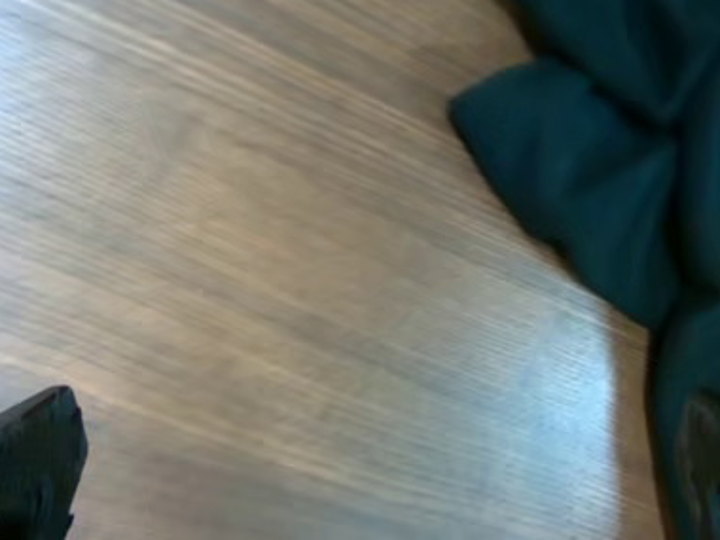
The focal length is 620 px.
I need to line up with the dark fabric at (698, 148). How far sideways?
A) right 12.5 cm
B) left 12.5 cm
A
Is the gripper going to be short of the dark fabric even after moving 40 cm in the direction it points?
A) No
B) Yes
A
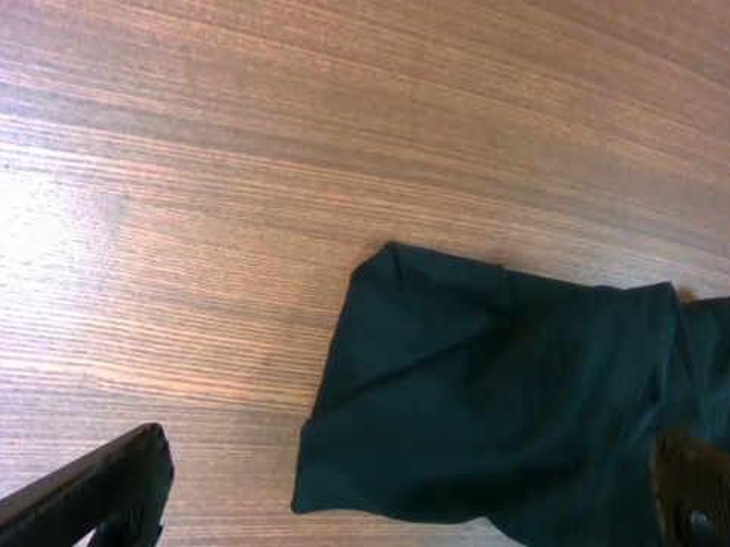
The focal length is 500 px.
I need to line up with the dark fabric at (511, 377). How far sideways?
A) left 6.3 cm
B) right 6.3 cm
B
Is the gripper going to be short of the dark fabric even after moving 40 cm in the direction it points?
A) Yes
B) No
B
